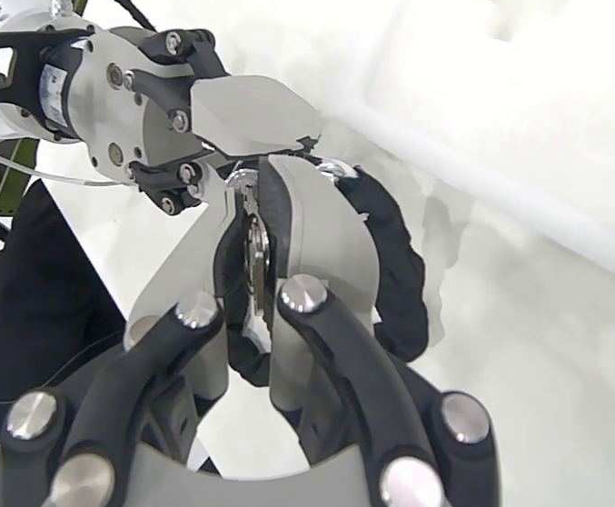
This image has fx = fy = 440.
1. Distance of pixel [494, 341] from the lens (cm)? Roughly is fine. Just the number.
25
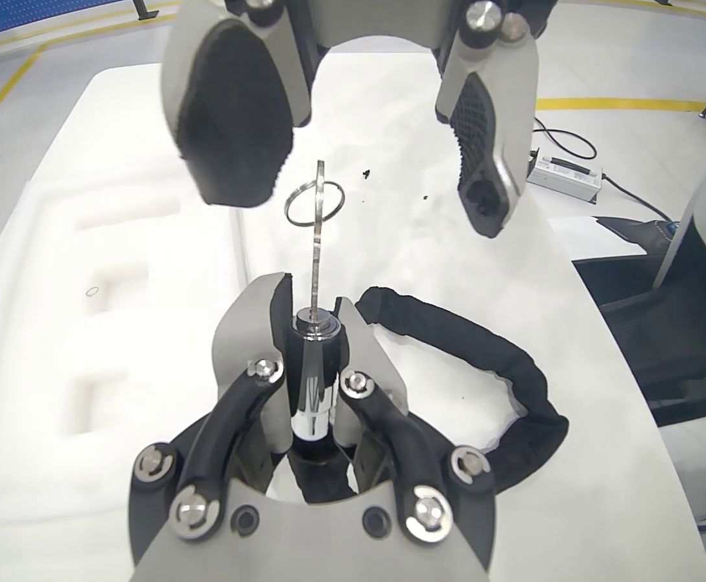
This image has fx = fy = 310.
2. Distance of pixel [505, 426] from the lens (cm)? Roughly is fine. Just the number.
23
